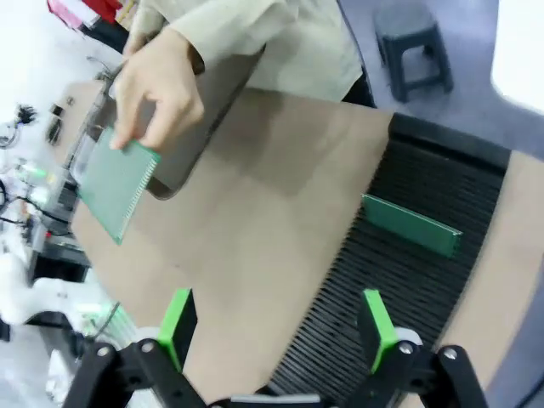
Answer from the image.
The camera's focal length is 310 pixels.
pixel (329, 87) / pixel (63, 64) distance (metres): 3.00
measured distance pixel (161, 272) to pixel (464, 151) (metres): 0.60
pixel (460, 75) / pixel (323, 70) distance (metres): 1.17
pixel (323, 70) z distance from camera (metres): 0.56
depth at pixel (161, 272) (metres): 0.62
